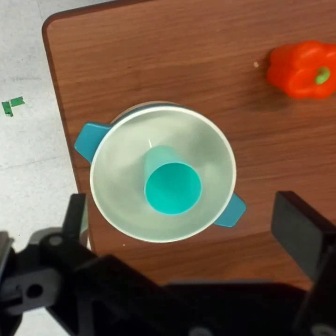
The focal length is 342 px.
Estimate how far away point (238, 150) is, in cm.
34.6
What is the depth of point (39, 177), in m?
1.151
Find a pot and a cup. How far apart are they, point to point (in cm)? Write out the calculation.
Pot: at (118, 187), depth ≈ 34.8 cm
Cup: at (174, 187), depth ≈ 29.3 cm
Difference across the image ≈ 4.8 cm
Depth difference = 34.8 − 29.3 = 5.5 cm
Straight-line distance = √(difference across the image² + depth difference²) = √(4.8² + 5.5²) = 7.3 cm
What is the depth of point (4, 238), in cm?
11.2
